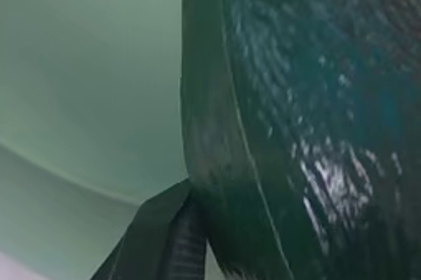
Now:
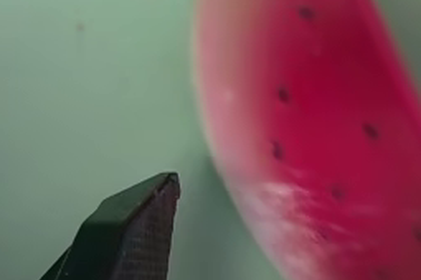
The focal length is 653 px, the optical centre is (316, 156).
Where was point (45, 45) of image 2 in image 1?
out of view
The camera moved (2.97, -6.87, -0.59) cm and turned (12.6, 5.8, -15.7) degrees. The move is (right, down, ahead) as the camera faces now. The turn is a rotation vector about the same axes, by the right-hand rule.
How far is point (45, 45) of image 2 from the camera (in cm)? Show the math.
In image 1: out of view, so can't triangulate
Depth: about 14.1 cm
